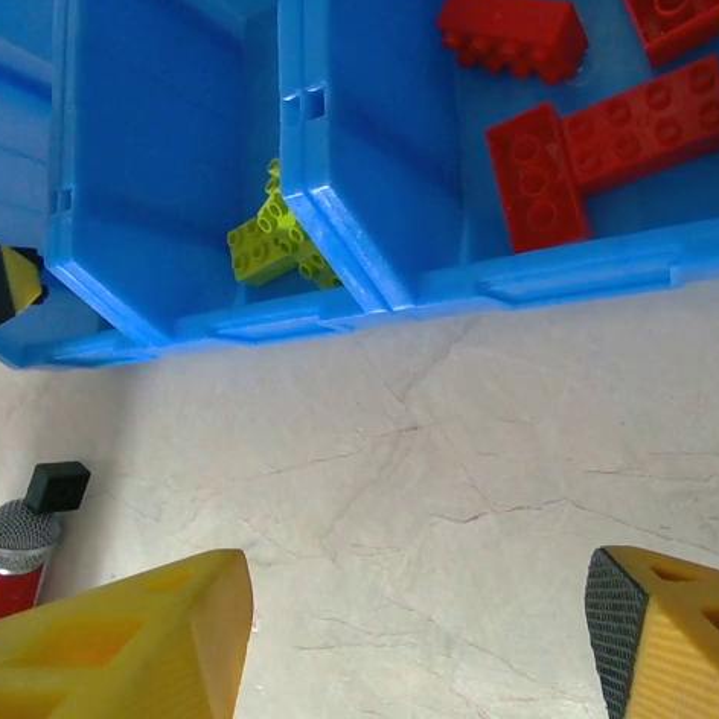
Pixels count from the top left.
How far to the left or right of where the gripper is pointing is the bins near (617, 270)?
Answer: Right by 7.3 cm.
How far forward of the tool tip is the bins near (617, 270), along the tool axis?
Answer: 14.0 cm.
